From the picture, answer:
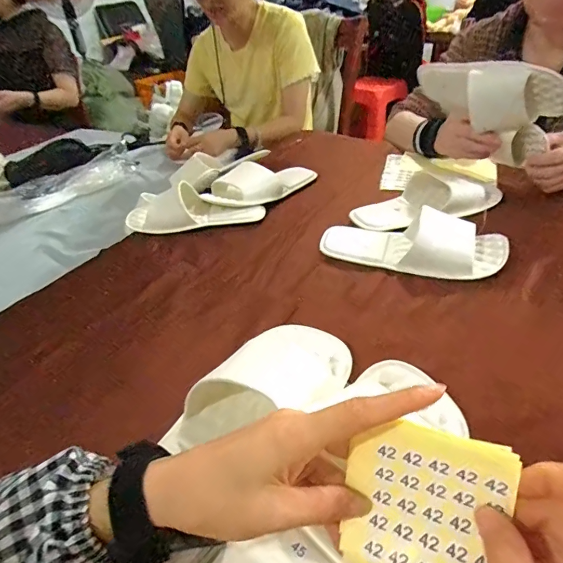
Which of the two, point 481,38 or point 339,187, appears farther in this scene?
point 481,38

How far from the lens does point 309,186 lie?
0.756 metres

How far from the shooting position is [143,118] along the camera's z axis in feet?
5.193

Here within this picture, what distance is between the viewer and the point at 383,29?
2.325 meters

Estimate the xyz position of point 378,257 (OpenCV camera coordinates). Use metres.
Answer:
(0.129, -0.031, 0.553)

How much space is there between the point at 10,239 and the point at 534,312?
915 millimetres

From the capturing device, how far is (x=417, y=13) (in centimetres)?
222.8

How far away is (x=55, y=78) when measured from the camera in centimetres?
153.9

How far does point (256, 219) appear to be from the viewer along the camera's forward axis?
0.678 m

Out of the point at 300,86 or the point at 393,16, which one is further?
the point at 393,16

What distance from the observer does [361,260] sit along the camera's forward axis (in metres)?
0.555

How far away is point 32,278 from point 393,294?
2.414ft

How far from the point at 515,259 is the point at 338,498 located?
0.435 m

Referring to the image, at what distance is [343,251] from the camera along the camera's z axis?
1.892 feet

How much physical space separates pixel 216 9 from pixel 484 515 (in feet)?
3.751

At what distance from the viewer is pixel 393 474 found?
0.238 meters

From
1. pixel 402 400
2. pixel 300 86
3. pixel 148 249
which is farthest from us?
pixel 300 86

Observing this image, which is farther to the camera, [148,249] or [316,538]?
[148,249]

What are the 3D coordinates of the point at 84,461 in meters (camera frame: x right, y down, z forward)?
(-0.121, 0.111, 0.255)

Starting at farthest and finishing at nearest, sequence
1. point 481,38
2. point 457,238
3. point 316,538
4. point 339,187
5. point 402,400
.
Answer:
point 481,38 → point 339,187 → point 457,238 → point 316,538 → point 402,400

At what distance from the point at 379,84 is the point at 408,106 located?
5.755 ft

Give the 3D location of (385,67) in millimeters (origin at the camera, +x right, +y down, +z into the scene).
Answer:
(617, -1267, 2461)
